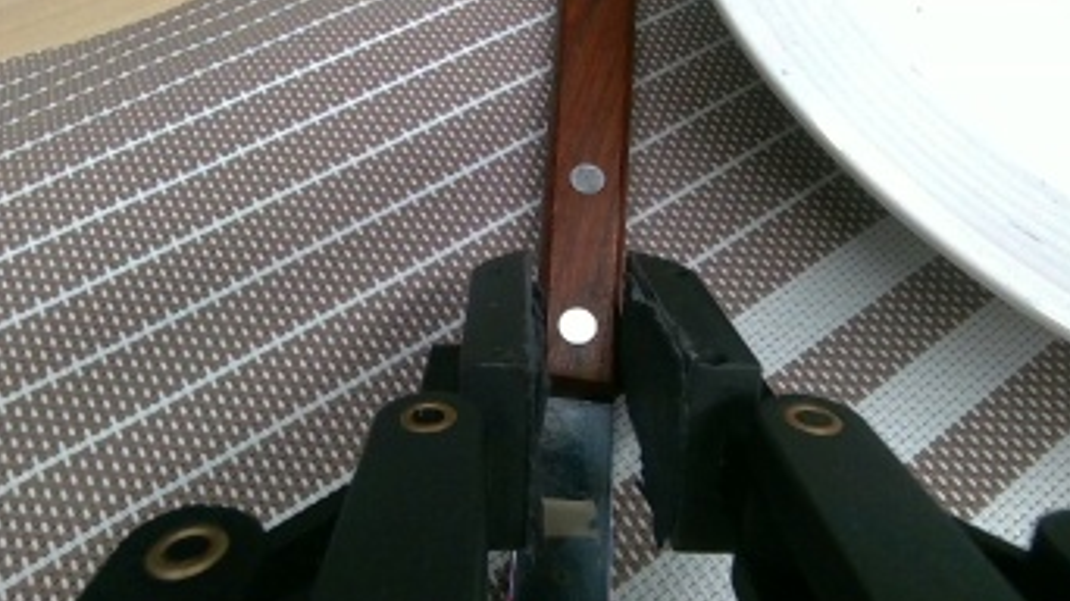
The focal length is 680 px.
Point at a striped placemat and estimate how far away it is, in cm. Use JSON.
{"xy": [208, 195], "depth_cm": 12.3}
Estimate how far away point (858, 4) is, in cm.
13.2
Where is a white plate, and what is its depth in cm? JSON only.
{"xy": [958, 23], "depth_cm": 13.9}
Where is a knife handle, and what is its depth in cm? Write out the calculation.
Location: (580, 270)
Edges: (549, 168), (627, 171)
Size in the image = √((627 − 549)² + (171 − 168)²) = 78 px
Physical size ≈ 1.2 cm
Depth = focal length × physical size / size in the image = 680 × 1.2 / 78 = 10.5 cm
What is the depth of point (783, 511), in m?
0.062
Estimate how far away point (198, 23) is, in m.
0.156
